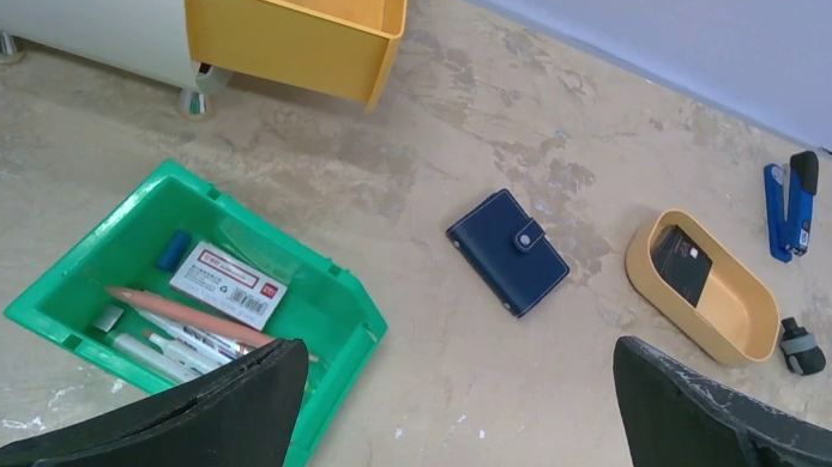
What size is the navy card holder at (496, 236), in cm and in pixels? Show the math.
Real span ≈ 10.4 cm
Opposite edges: (475, 208), (546, 295)
Apparent span = √((546 − 475)² + (295 − 208)²) = 112 px
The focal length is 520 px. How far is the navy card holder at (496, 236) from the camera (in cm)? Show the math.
Depth = focal length × real span / apparent span = 520 × 10.4 / 112 = 48.3 cm
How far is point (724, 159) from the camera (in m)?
0.698
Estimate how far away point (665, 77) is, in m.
0.728
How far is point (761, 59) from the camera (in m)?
0.688
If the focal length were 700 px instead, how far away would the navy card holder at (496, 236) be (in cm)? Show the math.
Depth = focal length × real span / apparent span = 700 × 10.4 / 112 = 65.0 cm
